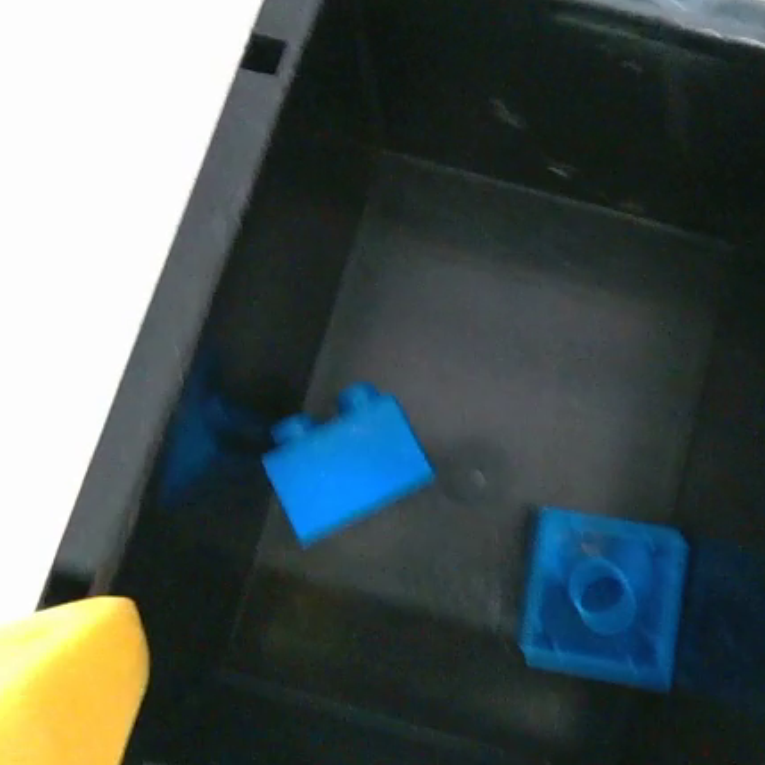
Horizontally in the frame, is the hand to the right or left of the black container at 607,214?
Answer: left
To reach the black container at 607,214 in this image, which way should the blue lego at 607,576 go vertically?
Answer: up
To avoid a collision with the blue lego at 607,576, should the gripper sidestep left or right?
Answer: left
